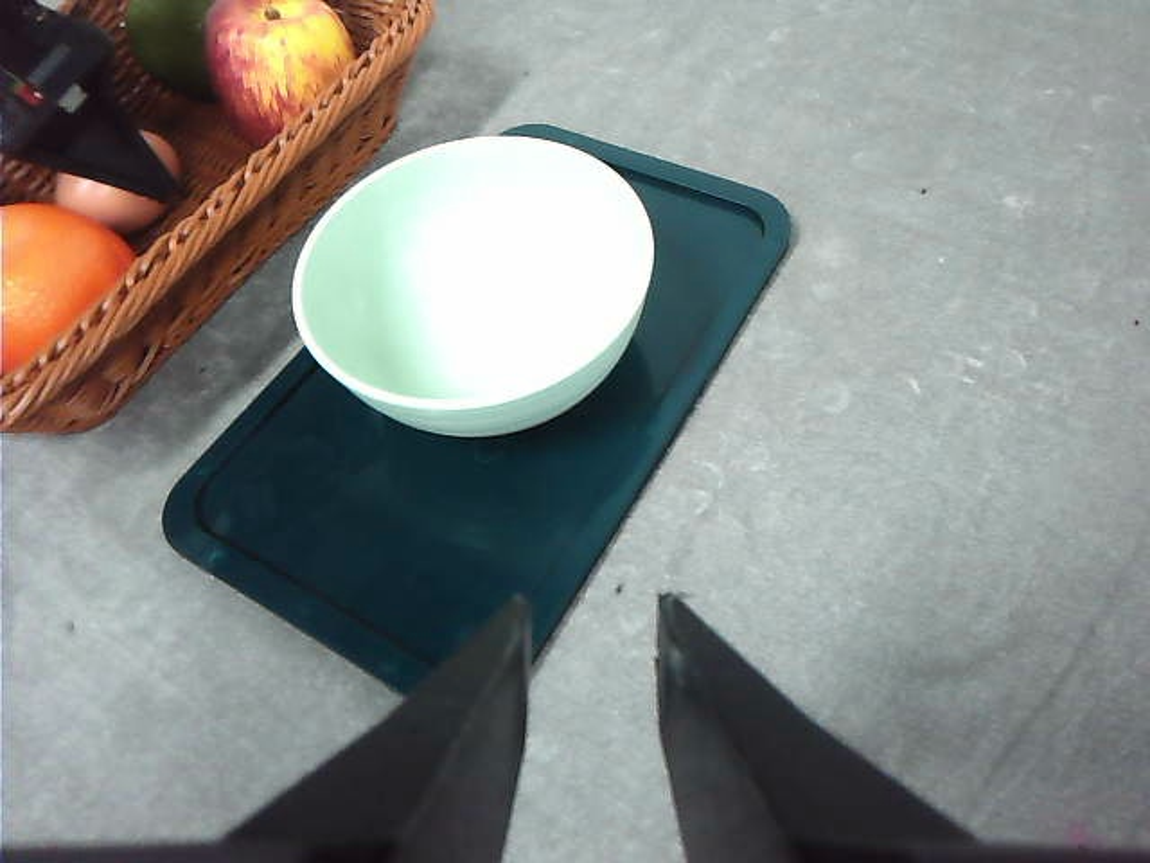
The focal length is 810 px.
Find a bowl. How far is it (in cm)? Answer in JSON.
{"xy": [471, 277], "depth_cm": 35.3}
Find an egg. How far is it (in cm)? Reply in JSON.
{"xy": [106, 200], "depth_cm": 37.8}
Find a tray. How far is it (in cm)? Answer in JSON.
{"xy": [451, 522], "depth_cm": 30.8}
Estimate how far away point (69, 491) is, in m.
0.335
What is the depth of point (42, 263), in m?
0.308
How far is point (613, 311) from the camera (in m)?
0.318
